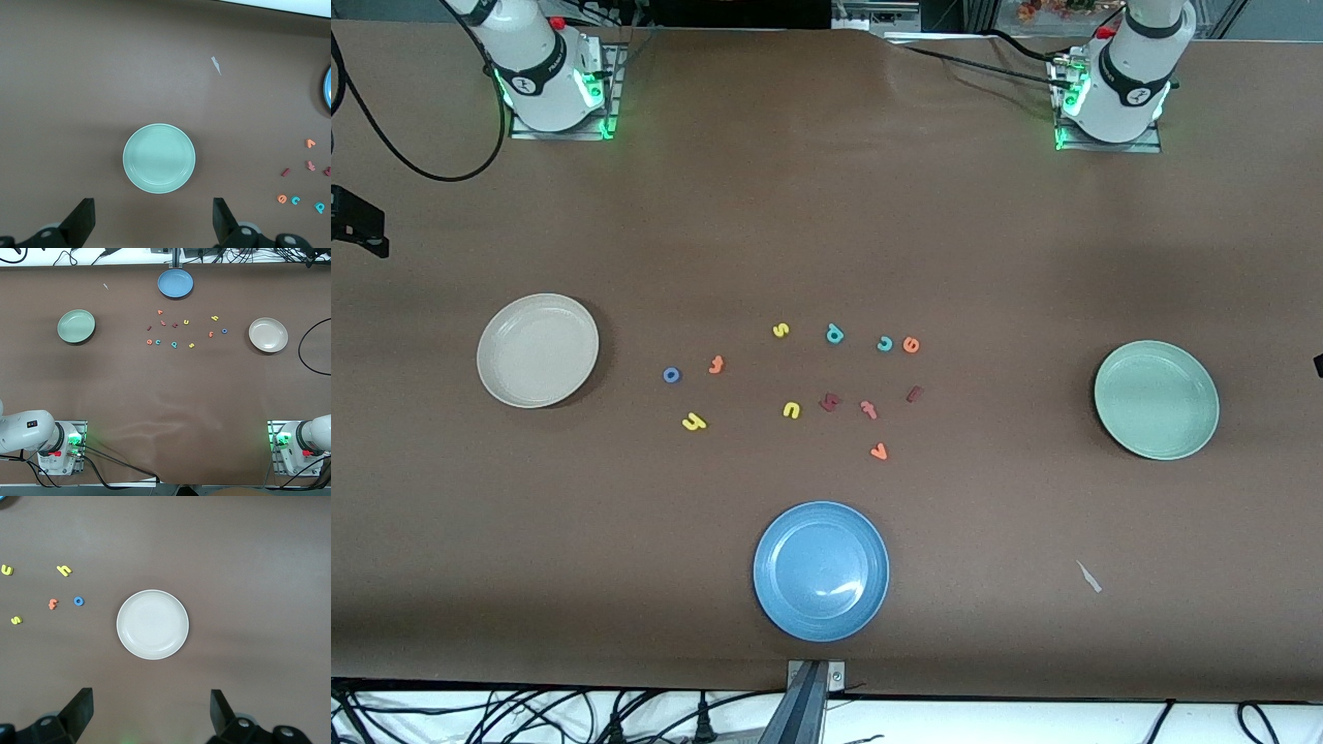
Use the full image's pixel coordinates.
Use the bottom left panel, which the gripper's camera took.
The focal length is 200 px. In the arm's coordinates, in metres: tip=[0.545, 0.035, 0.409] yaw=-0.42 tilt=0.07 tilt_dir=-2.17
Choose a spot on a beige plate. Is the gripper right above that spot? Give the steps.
Beige plate: at (152, 623)
Going straight down, the gripper lands at: (163, 614)
Gap right in the image ≈ -0.032 m
Gap up in the image ≈ -0.025 m
Image right, in the arm's axes = (cos(yaw), sin(yaw)) = (cos(-0.42), sin(-0.42)) = (0.913, -0.408)
Image up, in the arm's axes = (-sin(yaw), cos(yaw)) = (0.408, 0.913)
Move = gap right × image right + gap up × image up = -0.032 × (0.913, -0.408) + (-0.025) × (0.408, 0.913) = (-0.039, -0.010) m
Goal = tip + move = (0.545, 0.035) + (-0.039, -0.010) = (0.506, 0.025) m
Distance to move = √((-0.039)² + (-0.010)²) = 0.040 m
Lined up (within 0.02 m)? 0.040 ≥ 0.02, so no
